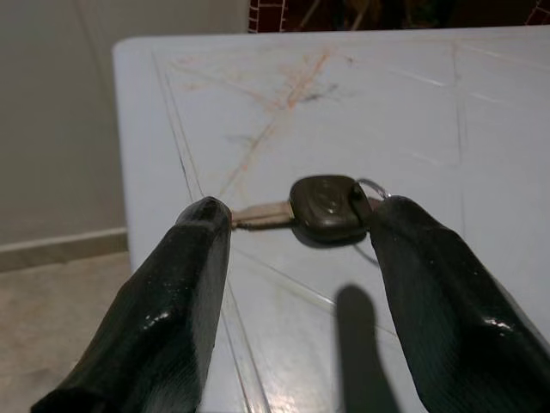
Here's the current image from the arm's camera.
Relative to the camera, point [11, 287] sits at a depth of eighty-six centimetres.
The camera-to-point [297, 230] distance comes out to fifteen centimetres.
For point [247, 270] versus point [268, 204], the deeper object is point [268, 204].
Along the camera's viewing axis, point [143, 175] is sixteen centimetres out.
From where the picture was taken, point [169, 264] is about seven centimetres away.
